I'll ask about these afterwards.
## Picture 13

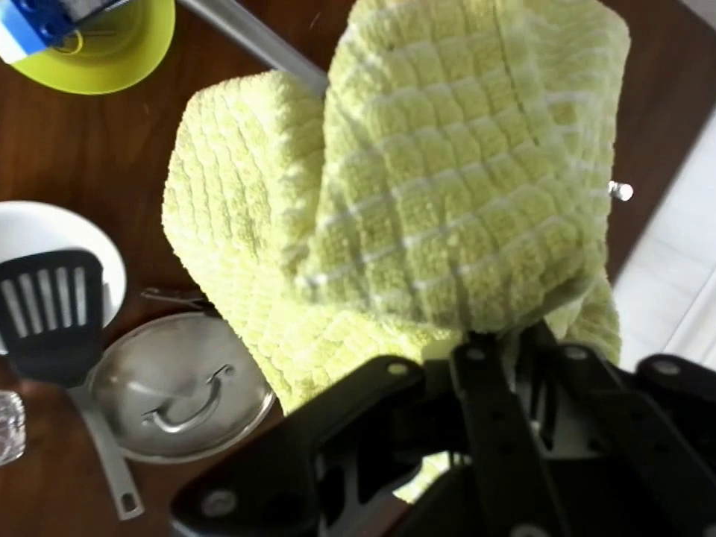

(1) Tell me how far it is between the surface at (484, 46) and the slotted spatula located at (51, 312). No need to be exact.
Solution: 0.44 m
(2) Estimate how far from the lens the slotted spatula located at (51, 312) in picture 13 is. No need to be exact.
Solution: 0.47 m
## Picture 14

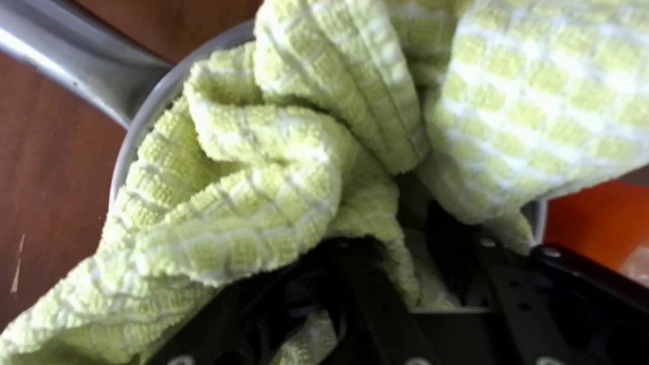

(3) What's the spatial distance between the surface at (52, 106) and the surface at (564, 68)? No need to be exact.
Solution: 0.23 m
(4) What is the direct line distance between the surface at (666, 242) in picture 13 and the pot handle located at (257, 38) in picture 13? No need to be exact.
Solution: 0.62 m
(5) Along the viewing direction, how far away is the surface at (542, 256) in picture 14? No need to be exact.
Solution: 0.12 m
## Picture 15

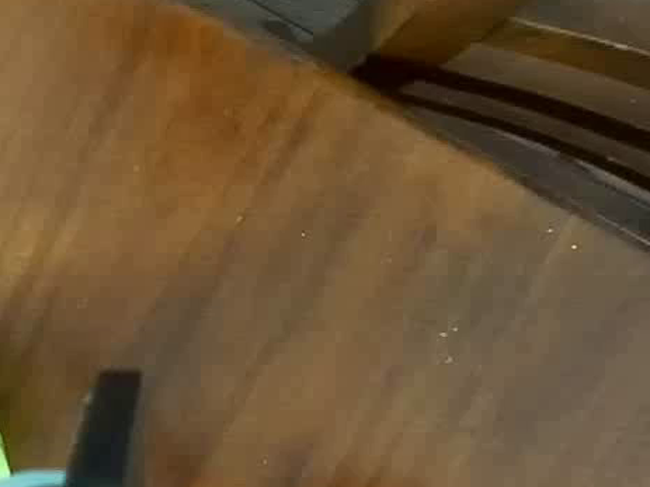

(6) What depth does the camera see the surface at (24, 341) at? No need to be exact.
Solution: 0.45 m
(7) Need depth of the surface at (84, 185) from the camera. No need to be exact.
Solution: 0.43 m
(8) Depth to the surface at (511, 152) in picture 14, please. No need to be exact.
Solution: 0.10 m
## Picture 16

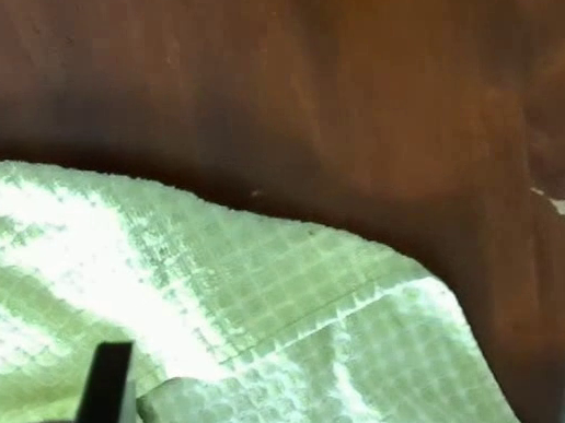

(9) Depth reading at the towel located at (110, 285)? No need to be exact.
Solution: 0.33 m
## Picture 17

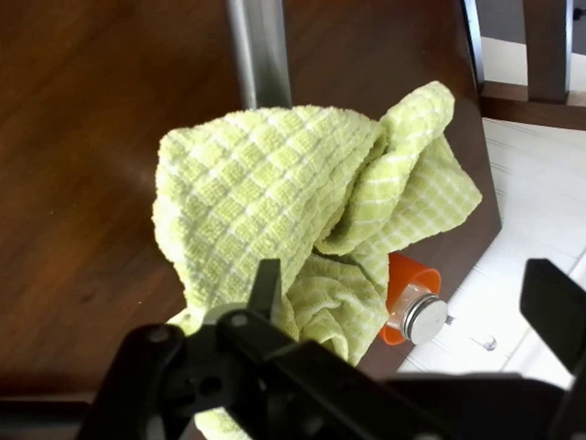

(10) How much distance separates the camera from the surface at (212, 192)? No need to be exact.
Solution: 0.16 m
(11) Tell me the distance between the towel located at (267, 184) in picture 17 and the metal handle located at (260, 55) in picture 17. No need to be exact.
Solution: 0.05 m
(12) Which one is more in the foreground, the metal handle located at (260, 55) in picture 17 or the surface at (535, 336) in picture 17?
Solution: the metal handle located at (260, 55) in picture 17
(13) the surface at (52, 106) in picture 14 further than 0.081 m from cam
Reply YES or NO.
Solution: YES
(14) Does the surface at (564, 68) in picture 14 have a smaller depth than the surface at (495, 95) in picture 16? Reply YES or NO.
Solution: YES
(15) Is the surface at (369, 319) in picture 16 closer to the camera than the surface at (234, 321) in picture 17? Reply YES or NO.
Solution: NO
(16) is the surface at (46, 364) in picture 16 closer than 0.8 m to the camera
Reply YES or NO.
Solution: YES
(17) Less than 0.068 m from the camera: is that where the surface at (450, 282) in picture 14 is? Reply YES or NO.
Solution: NO
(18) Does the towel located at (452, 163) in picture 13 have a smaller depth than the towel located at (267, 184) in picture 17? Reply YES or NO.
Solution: YES
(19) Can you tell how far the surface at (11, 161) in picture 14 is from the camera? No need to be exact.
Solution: 0.20 m
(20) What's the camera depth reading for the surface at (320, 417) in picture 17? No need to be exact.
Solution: 0.08 m
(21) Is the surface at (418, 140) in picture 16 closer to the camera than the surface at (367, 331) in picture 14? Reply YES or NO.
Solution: NO
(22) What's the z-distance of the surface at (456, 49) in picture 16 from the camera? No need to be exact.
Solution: 0.31 m
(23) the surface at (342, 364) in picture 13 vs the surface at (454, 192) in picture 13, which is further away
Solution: the surface at (342, 364) in picture 13
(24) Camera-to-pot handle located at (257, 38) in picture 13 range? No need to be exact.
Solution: 0.37 m
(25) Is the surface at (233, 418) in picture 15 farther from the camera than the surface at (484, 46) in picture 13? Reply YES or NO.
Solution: YES
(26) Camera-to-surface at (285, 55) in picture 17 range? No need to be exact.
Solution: 0.18 m
